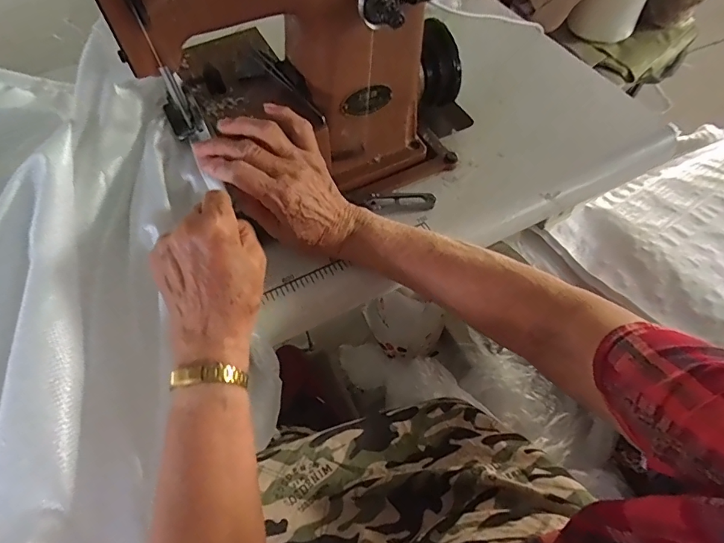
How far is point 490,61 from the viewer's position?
2.055 feet

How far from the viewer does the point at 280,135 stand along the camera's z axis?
1.208 ft

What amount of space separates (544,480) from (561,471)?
30 millimetres

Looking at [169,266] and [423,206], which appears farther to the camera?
[423,206]

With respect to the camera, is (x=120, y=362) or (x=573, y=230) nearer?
(x=120, y=362)

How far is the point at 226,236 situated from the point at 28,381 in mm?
166

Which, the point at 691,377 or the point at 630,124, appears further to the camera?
the point at 630,124

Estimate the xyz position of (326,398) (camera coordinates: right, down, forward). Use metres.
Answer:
(-0.076, 0.275, 0.942)

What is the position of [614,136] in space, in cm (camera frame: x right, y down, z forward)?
(32.3, -17.3, 55.4)

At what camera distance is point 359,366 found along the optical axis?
3.411 ft

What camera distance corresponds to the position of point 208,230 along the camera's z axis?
0.292 metres

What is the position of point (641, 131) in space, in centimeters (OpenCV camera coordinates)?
(34.0, -17.0, 52.8)

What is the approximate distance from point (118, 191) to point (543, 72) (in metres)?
0.552

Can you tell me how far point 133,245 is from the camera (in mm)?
352

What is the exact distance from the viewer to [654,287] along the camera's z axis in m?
0.629

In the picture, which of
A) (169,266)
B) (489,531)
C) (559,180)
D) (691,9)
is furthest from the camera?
(691,9)

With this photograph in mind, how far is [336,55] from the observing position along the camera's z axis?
371 millimetres

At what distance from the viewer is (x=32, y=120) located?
0.452 meters

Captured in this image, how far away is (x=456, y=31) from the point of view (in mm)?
625

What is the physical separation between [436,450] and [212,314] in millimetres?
432

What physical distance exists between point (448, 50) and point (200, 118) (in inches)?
10.36

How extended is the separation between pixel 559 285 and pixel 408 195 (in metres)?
0.181

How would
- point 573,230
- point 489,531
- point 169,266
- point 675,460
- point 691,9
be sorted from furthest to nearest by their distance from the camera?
point 691,9
point 573,230
point 489,531
point 169,266
point 675,460
